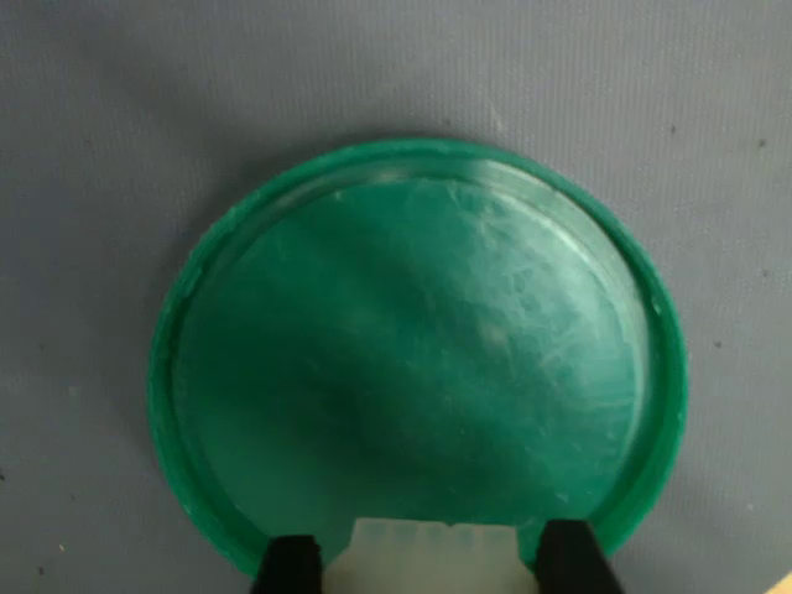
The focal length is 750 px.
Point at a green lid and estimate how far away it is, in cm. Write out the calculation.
Location: (421, 359)
Edges: (150, 364), (684, 345)
Apparent size = sqrt((684 - 150)**2 + (364 - 345)**2) = 534 px
Real size ~ 8.9 cm
Distance from the camera = focal length * real size / apparent size = 750 * 8.9 / 534 = 12.5 cm
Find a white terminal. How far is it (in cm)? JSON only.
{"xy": [427, 550], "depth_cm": 10.0}
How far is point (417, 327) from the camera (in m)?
0.125
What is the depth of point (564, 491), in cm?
13.5
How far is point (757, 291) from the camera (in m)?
0.126
